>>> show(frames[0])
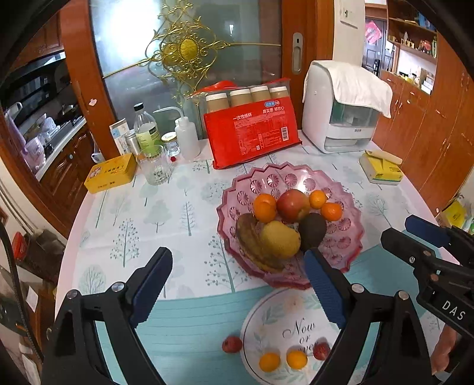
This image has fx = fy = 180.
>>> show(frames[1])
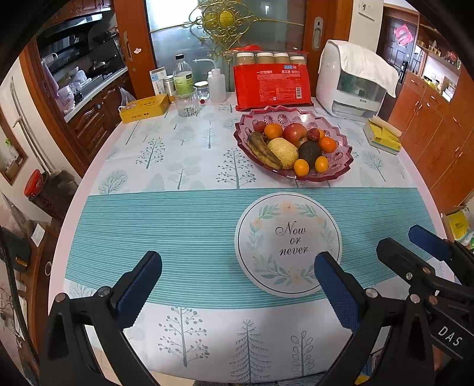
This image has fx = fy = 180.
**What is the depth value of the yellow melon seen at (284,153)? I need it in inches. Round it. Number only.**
14

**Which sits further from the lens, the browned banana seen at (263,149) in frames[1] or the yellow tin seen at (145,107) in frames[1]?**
yellow tin

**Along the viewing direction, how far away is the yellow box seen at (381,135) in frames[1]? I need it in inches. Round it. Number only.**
17

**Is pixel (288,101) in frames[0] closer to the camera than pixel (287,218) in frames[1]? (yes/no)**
No

